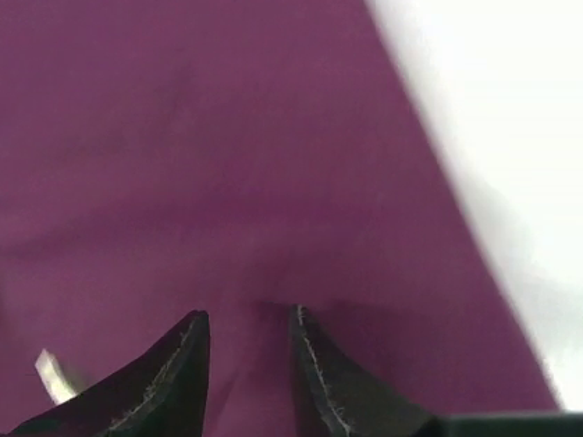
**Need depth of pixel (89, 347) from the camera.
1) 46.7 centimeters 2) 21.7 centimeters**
2) 21.7 centimeters

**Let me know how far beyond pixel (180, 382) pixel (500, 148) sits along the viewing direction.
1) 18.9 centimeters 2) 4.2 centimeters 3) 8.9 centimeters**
3) 8.9 centimeters

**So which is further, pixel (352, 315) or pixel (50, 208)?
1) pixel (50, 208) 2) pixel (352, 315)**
1) pixel (50, 208)

